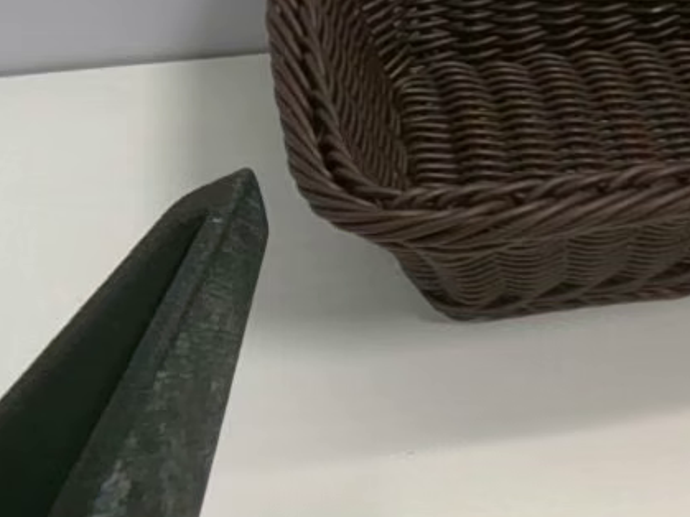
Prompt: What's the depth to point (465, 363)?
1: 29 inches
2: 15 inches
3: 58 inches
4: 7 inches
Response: 2

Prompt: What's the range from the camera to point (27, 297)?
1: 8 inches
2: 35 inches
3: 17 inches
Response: 3

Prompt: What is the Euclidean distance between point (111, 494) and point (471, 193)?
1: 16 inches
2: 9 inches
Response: 2

